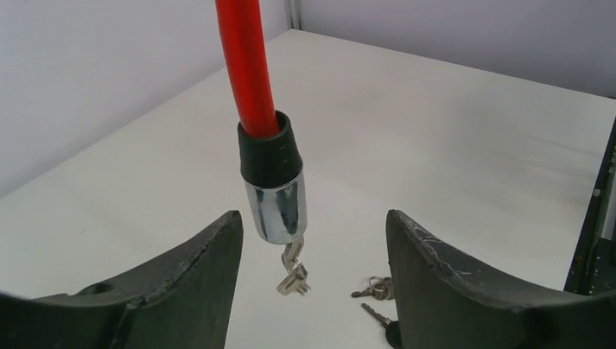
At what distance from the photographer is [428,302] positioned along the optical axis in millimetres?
95

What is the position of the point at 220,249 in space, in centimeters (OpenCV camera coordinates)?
(-2.7, 2.3, 11.7)

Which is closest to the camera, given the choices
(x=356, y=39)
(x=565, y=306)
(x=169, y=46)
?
(x=565, y=306)

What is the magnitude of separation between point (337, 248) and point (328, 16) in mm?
659

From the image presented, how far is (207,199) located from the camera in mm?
518

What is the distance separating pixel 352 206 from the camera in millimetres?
479

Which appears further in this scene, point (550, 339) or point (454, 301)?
point (454, 301)

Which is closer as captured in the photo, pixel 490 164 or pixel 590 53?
pixel 490 164

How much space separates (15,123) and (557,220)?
2.467 ft

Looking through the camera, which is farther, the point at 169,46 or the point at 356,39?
the point at 356,39

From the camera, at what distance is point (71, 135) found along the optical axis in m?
0.62

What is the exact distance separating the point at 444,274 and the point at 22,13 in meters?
0.66

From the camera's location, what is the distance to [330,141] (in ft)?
1.91

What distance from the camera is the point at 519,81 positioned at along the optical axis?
0.65 m

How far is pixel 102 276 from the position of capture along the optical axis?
0.44 m

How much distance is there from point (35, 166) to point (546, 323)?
720mm

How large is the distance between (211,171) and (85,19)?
1.021ft

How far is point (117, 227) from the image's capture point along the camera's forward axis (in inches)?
19.61

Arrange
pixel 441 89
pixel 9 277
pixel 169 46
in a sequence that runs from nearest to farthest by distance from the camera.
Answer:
1. pixel 9 277
2. pixel 441 89
3. pixel 169 46

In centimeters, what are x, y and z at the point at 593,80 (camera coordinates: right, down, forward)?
(51.0, -16.7, 63.7)

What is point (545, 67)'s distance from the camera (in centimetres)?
67.3

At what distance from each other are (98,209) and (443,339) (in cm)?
54.7

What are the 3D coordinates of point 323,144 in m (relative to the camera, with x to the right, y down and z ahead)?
(0.025, -0.046, 0.578)
